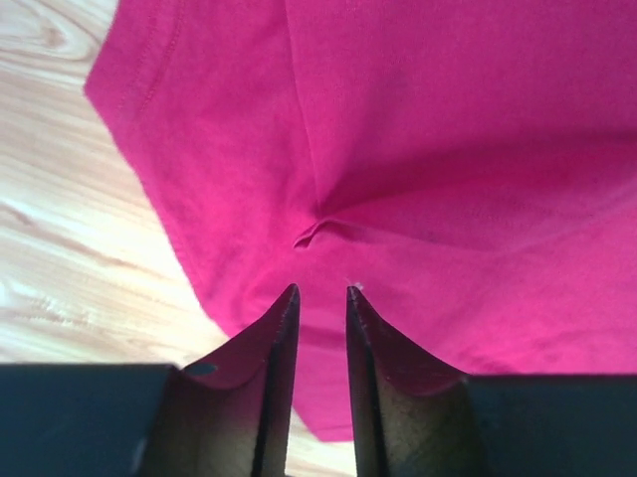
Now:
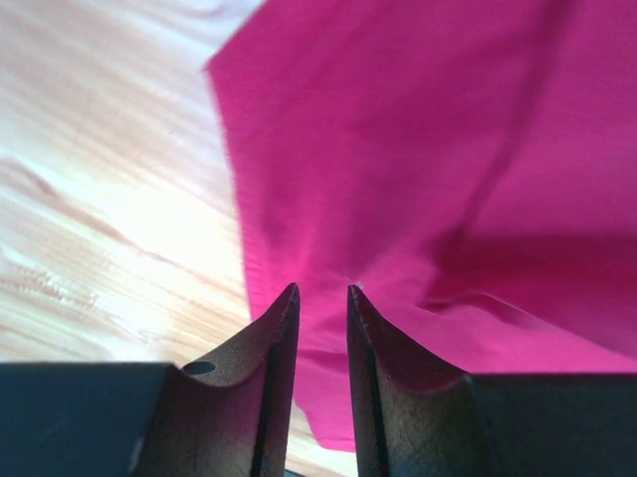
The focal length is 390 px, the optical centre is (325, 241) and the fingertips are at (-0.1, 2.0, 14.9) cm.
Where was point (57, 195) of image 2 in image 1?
[33, 223]
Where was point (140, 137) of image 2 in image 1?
[74, 160]
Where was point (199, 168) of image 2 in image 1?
[120, 176]
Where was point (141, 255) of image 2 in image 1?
[107, 264]
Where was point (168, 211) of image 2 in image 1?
[112, 218]
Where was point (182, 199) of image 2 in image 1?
[117, 205]
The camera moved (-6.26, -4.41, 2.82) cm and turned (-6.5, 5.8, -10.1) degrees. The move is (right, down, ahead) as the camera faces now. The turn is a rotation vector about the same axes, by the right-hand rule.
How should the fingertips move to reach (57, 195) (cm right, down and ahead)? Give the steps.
Same point in image 1: (33, 223)
Lens distortion: small
With the camera's turn undone = (33, 223) rotated by (6.5, -5.8, 10.1) degrees = (-28, 114)
Parallax in x = -28 - 57 = -85 px
Pixels from centre = -28 - 325 = -353 px
Depth = (focal length · move right - pixels from centre · move ahead) / parallax = (390 · (-6.26) - (-353) · 2.82) / (-85) = (-2441.4 - (-995.46)) / (-85) = -1445.94 / (-85) = 17.0 cm
Right of the camera ≈ -11.9 cm
Down from the camera ≈ -2.0 cm
Offset = (right, down, depth) - fingertips = (-11.9, -2.0, 17.0) - (-0.1, 2.0, 14.9) = (-11.8, -4.0, 2.1) cm
Between the fingers? no
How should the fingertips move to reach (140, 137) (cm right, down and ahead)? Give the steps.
Same point in image 1: (74, 160)
Lens distortion: small
With the camera's turn undone = (74, 160) rotated by (6.5, -5.8, 10.1) degrees = (28, 52)
Parallax in x = 28 - 140 = -112 px
Pixels from centre = 28 - 325 = -297 px
Depth = (focal length · move right - pixels from centre · move ahead) / parallax = (390 · (-6.26) - (-297) · 2.82) / (-112) = (-2441.4 - (-837.54)) / (-112) = -1603.86 / (-112) = 14.3 cm
Right of the camera = (x - centre x) · depth / focal length = (140 - 325) · 14.3 / 390 = -6.8 cm
Down from the camera = (y - centre y) · depth / focal length = (137 - 241) · 14.3 / 390 = -3.8 cm
Offset = (right, down, depth) - fingertips = (-6.8, -3.8, 14.3) - (-0.1, 2.0, 14.9) = (-6.7, -5.8, -0.6) cm
Between the fingers? no
